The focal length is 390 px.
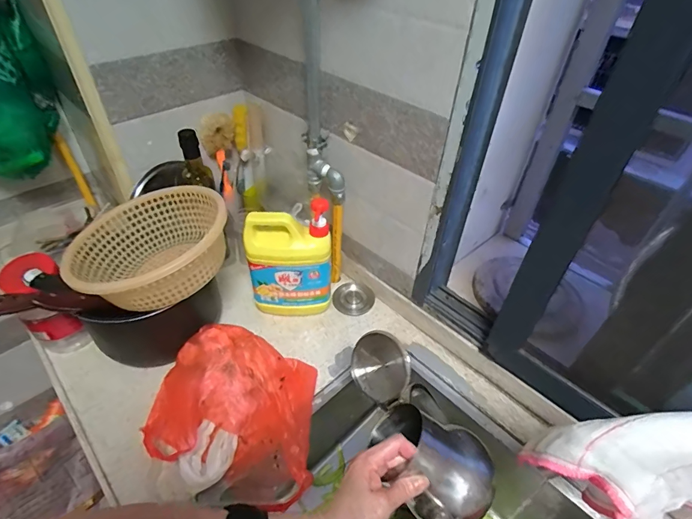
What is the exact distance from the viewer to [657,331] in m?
0.456

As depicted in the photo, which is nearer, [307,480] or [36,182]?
[307,480]

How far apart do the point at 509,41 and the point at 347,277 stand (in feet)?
1.727

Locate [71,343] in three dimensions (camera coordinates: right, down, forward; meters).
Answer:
(-0.486, 0.150, 0.698)

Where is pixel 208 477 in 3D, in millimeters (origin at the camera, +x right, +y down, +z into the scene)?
(-193, 304, 550)

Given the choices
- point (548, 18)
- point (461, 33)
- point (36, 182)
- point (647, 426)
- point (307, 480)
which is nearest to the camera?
point (647, 426)

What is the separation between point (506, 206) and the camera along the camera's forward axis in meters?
0.896

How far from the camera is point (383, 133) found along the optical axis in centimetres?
60.9

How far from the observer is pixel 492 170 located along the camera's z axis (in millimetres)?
811

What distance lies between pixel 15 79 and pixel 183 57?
0.266m

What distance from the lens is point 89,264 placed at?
2.025 feet

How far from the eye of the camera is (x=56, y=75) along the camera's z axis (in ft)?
2.417

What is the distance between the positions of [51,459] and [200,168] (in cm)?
100.2

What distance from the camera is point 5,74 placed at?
24.96 inches

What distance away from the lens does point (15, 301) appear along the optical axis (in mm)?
526

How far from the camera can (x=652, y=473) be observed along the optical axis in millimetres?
282

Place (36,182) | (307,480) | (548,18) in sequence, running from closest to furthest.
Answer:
(307,480) → (548,18) → (36,182)

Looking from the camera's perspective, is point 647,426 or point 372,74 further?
point 372,74

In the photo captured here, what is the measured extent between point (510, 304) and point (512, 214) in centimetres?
39.4

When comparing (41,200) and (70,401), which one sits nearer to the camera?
(70,401)

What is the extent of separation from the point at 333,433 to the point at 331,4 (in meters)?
0.719

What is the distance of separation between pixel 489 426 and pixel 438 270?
0.905 ft

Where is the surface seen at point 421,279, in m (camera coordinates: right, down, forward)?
(0.137, 0.036, 0.713)
